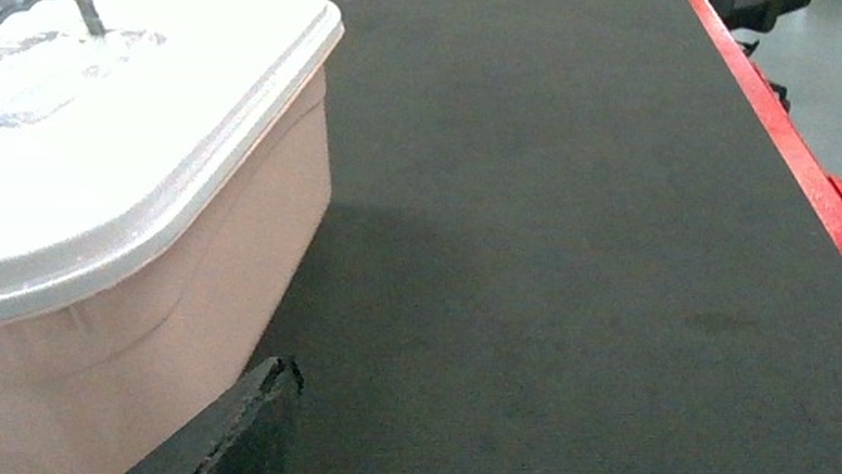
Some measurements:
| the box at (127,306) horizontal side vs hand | left |
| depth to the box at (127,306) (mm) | 266 |
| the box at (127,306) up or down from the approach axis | down |
